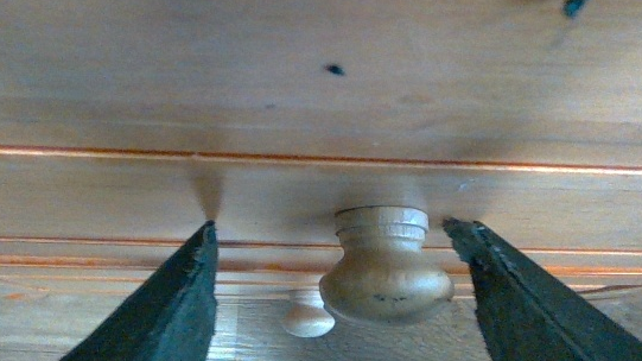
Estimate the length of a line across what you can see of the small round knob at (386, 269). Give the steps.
Physical size ≈ 2.1 cm
Edges: (386, 207), (386, 323)
Size in the image = 323 − 207 = 116 px
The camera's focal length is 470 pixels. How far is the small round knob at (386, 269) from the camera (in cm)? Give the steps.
Depth = focal length × physical size / size in the image = 470 × 2.1 / 116 = 8.5 cm
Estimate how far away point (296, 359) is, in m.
0.384
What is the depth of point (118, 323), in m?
0.069
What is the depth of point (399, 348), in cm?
39.2
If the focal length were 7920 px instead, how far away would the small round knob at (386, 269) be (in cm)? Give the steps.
Depth = focal length × physical size / size in the image = 7920 × 2.1 / 116 = 143.4 cm
